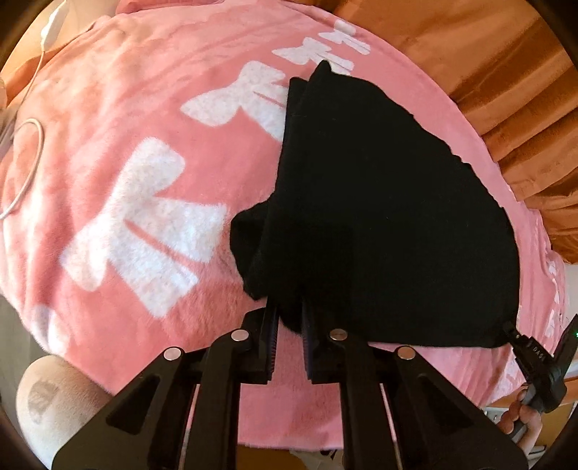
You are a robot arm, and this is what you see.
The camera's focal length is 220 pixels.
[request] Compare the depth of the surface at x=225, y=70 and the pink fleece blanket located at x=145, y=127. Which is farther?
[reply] the surface at x=225, y=70
